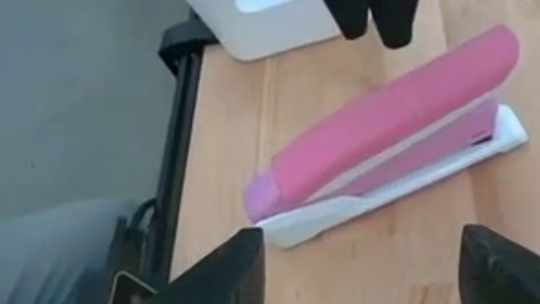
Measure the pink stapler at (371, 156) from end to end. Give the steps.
Physical span ~ 15.4 cm
Opposite edges: (251, 218), (499, 91)
Apparent span = sqrt((499 - 251)**2 + (218 - 91)**2) = 279 px
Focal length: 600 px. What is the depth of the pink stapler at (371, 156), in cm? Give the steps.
Depth = focal length * physical span / apparent span = 600 * 15.4 / 279 = 33.1 cm
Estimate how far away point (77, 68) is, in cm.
199.7
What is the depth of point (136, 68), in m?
1.89
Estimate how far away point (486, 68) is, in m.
0.30
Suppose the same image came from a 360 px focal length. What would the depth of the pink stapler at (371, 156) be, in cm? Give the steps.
Depth = focal length * physical span / apparent span = 360 * 15.4 / 279 = 19.9 cm
